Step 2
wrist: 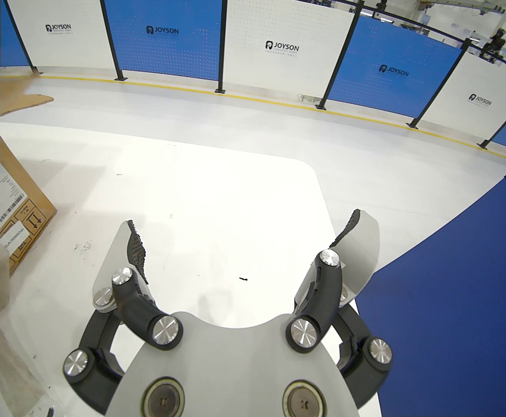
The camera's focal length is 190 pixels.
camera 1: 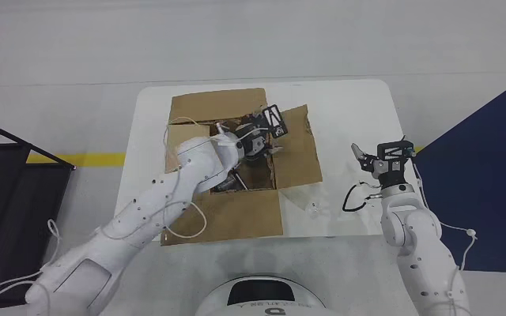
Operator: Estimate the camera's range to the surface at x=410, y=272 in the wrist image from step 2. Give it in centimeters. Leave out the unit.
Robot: 59
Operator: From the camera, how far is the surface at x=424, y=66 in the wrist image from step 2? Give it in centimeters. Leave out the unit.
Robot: 212
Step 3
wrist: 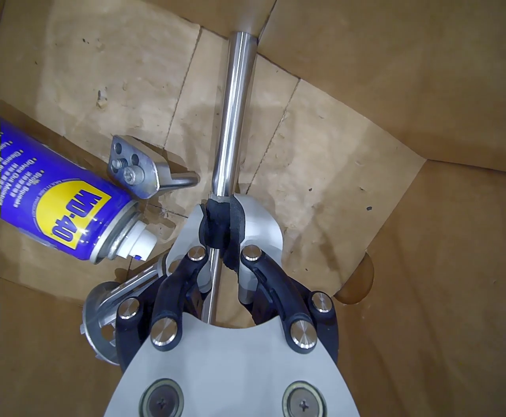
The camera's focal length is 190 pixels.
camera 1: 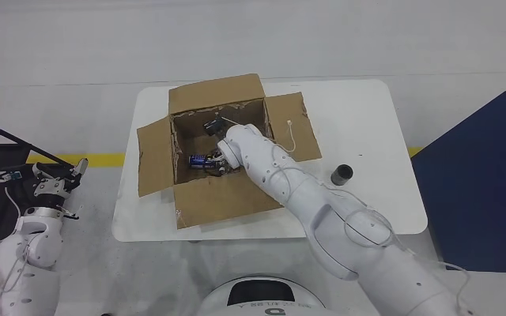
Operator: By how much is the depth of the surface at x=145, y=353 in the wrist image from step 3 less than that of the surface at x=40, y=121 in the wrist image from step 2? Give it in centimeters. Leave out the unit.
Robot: 156
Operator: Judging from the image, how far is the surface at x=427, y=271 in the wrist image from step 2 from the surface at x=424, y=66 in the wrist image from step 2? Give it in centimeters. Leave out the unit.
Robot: 305
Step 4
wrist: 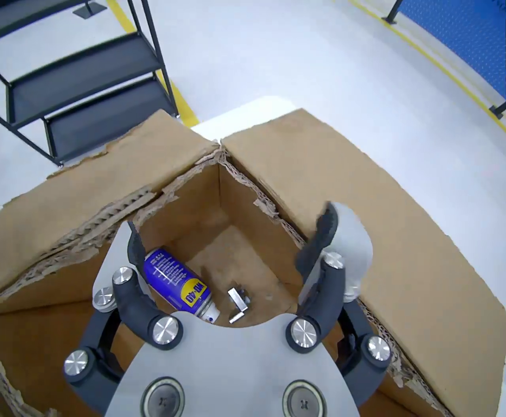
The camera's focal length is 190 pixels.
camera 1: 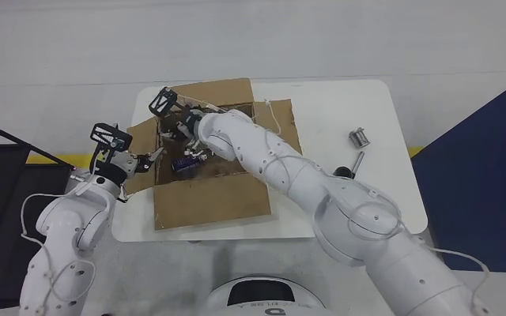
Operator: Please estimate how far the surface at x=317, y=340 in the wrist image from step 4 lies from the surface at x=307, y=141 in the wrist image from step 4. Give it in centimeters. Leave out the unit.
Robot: 17
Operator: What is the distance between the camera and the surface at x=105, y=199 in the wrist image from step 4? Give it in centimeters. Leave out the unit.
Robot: 15
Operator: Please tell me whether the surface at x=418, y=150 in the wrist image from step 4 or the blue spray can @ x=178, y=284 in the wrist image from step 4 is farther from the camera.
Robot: surface at x=418, y=150 in the wrist image from step 4
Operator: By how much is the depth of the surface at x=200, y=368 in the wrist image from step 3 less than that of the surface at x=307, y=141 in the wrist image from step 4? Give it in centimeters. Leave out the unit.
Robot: 12
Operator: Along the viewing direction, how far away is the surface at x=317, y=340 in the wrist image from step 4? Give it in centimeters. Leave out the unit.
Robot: 6
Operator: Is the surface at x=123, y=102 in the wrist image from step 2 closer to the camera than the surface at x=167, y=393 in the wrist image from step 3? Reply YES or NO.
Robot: NO.
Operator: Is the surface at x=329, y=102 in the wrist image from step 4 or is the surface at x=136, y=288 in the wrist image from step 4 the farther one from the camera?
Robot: surface at x=329, y=102 in the wrist image from step 4
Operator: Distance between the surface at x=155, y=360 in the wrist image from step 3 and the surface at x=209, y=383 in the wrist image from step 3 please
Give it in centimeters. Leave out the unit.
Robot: 2
